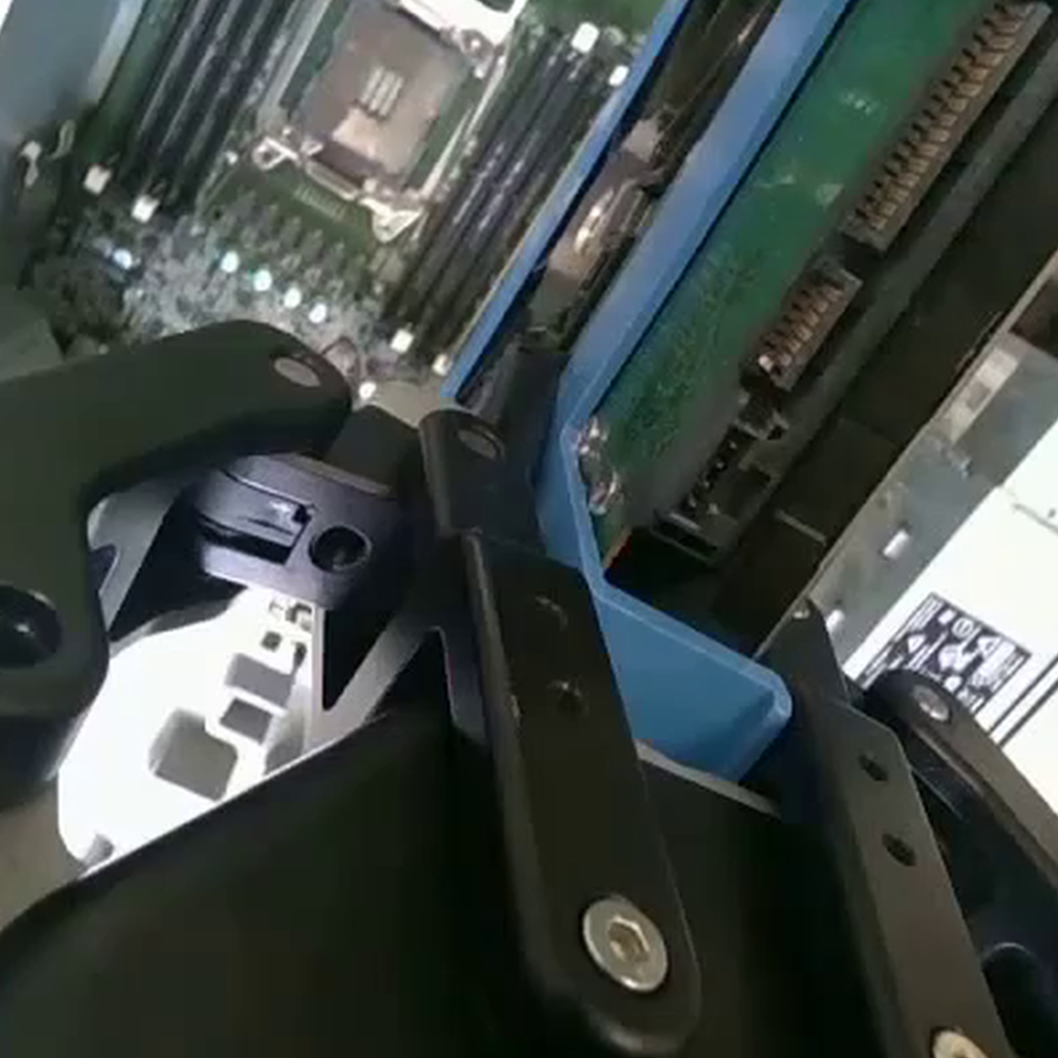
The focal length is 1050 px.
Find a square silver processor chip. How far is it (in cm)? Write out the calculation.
Location: (393, 75)
Edges: (335, 169), (417, 22)
Apparent size = √((417 − 335)² + (169 − 22)²) = 168 px
True size ≈ 6.7 cm
Distance from the camera = focal length × true size / apparent size = 1050 × 6.7 / 168 = 41.9 cm
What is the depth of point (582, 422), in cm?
13.1
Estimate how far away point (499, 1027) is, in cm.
6.0
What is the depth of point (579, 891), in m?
0.06
